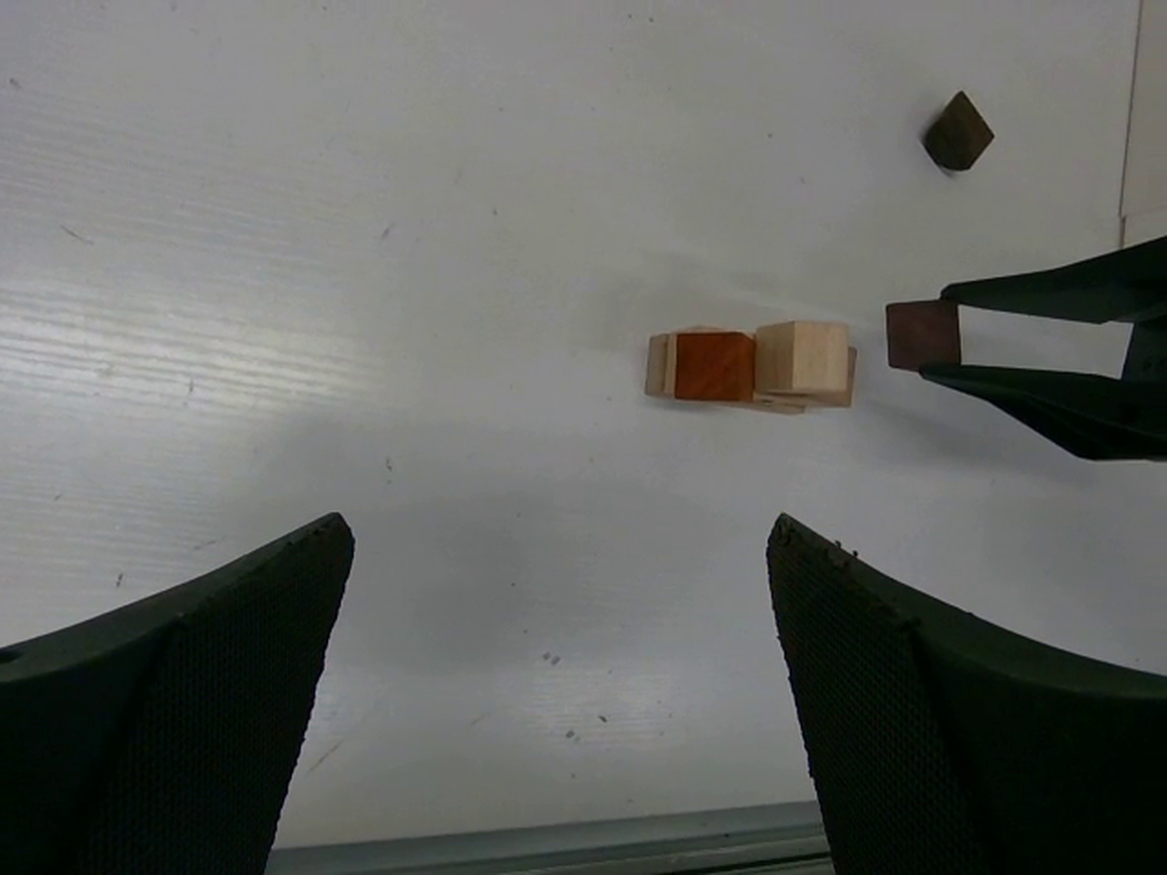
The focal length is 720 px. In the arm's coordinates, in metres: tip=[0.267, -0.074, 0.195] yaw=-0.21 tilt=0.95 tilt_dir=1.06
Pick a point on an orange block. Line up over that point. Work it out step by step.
Orange block: at (715, 367)
Spot straight below the gripper: (411, 484)
Error right in the image: about 0.119 m
Error up in the image: about 0.052 m
Image right, in the arm's axes = (cos(yaw), sin(yaw)) = (cos(-0.21), sin(-0.21)) = (0.978, -0.208)
Image up, in the arm's axes = (-sin(yaw), cos(yaw)) = (0.208, 0.978)
Move = error right * image right + error up * image up = 0.119 * (0.978, -0.208) + 0.052 * (0.208, 0.978) = (0.127, 0.026) m
Target = tip + move = (0.267, -0.074) + (0.127, 0.026) = (0.394, -0.048) m
Length of the move = sqrt(0.127^2 + 0.026^2) = 0.130 m
Lined up before the move (within 0.02 m)? 0.130 >= 0.02, so no
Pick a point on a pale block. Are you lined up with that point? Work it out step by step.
Pale block: at (803, 358)
Spot straight below the gripper: (411, 484)
Error right in the image: about 0.152 m
Error up in the image: about 0.056 m
Image right, in the arm's axes = (cos(yaw), sin(yaw)) = (cos(-0.21), sin(-0.21)) = (0.978, -0.208)
Image up, in the arm's axes = (-sin(yaw), cos(yaw)) = (0.208, 0.978)
Move = error right * image right + error up * image up = 0.152 * (0.978, -0.208) + 0.056 * (0.208, 0.978) = (0.160, 0.023) m
Target = tip + move = (0.267, -0.074) + (0.160, 0.023) = (0.427, -0.051) m
Length of the move = sqrt(0.160^2 + 0.023^2) = 0.162 m
Lined up (within 0.02 m)? 0.162 >= 0.02, so no
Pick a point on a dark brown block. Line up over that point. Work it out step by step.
Dark brown block: at (921, 336)
Spot straight below the gripper: (411, 484)
Error right in the image: about 0.202 m
Error up in the image: about 0.066 m
Image right, in the arm's axes = (cos(yaw), sin(yaw)) = (cos(-0.21), sin(-0.21)) = (0.978, -0.208)
Image up, in the arm's axes = (-sin(yaw), cos(yaw)) = (0.208, 0.978)
Move = error right * image right + error up * image up = 0.202 * (0.978, -0.208) + 0.066 * (0.208, 0.978) = (0.211, 0.023) m
Target = tip + move = (0.267, -0.074) + (0.211, 0.023) = (0.478, -0.051) m
Length of the move = sqrt(0.211^2 + 0.023^2) = 0.212 m
Lined up before the move (within 0.02 m)? 0.212 >= 0.02, so no
